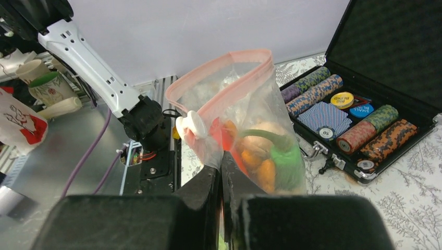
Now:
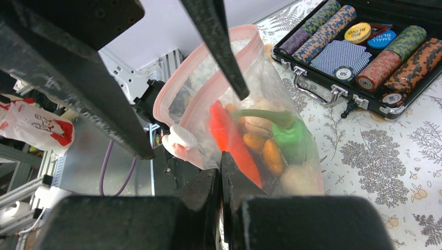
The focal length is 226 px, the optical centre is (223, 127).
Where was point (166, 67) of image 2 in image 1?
[160, 90]
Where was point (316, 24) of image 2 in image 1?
[308, 84]
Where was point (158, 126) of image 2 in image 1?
[139, 145]
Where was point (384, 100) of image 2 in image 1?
[358, 164]
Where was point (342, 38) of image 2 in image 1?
[328, 102]
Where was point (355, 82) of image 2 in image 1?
[335, 142]
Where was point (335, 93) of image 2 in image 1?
[317, 149]
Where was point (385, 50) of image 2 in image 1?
[364, 120]
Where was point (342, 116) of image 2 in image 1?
[320, 172]
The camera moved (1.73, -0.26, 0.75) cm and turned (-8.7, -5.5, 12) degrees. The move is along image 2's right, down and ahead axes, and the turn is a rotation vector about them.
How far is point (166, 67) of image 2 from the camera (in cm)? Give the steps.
Match in image 1: (160, 90)
Lens distortion: small
Without the rotation = (160, 90) rotated by (8.7, 5.5, -12) degrees = (171, 67)
Parallax in x = 171 - 166 = 5 px, too small to triangulate
Depth by eye ≈ 74.9 cm
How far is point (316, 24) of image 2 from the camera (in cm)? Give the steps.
Match in image 1: (308, 84)
Lens distortion: small
Without the rotation = (308, 84) rotated by (8.7, 5.5, -12) degrees = (323, 24)
Parallax in x = 323 - 316 = 7 px, too small to triangulate
Depth by eye ≈ 51.3 cm
